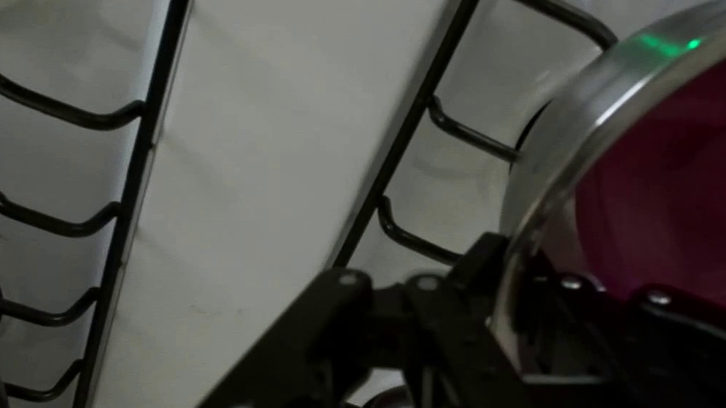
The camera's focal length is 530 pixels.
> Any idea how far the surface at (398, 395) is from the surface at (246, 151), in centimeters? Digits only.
16.9
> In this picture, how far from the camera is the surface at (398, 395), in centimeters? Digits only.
12.0
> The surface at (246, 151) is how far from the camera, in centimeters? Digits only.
26.1
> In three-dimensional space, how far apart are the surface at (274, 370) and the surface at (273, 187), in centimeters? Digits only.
17.9
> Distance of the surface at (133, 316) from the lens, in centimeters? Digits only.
31.2
